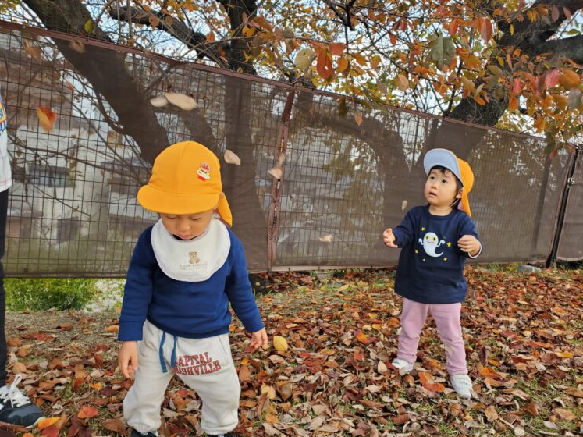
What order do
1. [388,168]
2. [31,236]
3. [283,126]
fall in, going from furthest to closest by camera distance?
1. [388,168]
2. [283,126]
3. [31,236]

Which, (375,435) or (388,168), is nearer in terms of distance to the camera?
(375,435)

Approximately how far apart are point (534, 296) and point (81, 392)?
4885 millimetres

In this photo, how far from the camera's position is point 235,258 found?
6.37 feet

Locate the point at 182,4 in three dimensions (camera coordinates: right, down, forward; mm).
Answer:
(-1389, -2722, 5367)

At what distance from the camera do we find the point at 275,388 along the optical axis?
8.73 ft

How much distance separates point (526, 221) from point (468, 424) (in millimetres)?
4597

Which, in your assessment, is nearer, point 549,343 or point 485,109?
point 549,343

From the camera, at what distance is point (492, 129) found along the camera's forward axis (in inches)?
217

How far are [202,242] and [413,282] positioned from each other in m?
1.56

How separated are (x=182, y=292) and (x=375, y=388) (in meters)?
1.54

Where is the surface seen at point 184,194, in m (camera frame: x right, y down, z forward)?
(-0.43, -0.10, 1.71)

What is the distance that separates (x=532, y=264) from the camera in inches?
264

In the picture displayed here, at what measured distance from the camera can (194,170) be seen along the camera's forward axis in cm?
173

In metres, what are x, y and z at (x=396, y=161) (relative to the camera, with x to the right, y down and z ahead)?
(1.22, -0.66, 4.94)

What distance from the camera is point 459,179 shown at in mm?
2697

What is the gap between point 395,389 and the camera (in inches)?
108

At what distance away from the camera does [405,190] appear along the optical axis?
5.04 meters

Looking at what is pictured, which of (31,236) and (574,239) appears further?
(574,239)

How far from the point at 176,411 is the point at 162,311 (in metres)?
0.85

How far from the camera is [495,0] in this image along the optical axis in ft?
18.9

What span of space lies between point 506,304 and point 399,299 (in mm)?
1189

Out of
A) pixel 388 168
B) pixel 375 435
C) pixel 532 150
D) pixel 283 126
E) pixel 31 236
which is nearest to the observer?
pixel 375 435
